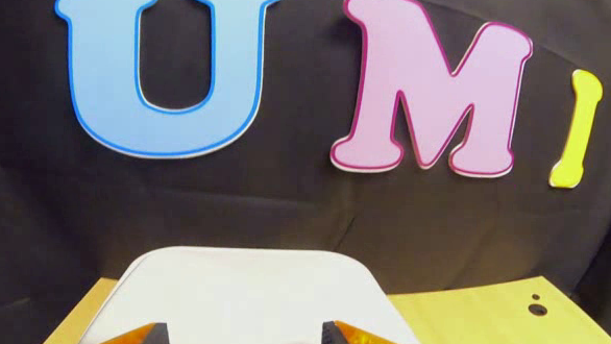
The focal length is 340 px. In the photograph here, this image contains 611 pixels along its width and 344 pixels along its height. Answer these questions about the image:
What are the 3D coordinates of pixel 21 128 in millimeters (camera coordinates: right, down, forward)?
(-460, -91, 398)

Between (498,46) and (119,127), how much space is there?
629 millimetres

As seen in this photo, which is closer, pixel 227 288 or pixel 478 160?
pixel 227 288

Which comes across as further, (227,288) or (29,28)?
(29,28)

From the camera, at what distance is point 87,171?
45.0 cm

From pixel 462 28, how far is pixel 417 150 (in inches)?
9.60

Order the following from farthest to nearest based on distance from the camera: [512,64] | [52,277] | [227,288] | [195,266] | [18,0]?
[52,277], [512,64], [18,0], [195,266], [227,288]

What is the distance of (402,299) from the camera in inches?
26.89

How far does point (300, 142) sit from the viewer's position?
0.490 metres

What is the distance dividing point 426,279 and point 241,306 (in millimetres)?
577

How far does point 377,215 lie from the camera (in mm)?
567

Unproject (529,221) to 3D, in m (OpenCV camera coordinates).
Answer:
(0.522, 0.116, 0.633)

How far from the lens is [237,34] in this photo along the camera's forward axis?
1.333ft

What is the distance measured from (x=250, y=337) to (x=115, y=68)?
1.368 feet

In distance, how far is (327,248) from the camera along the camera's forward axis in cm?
58.6

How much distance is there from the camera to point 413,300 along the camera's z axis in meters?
0.678

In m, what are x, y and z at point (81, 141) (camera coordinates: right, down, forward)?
(-0.339, -0.059, 0.427)

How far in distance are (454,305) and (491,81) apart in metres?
0.540

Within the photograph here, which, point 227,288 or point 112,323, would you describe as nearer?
point 112,323

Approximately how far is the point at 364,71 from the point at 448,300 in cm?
59.8

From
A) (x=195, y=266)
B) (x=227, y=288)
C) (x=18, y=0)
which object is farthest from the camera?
(x=18, y=0)

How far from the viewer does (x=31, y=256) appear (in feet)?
1.651

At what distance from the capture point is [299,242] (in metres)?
0.571
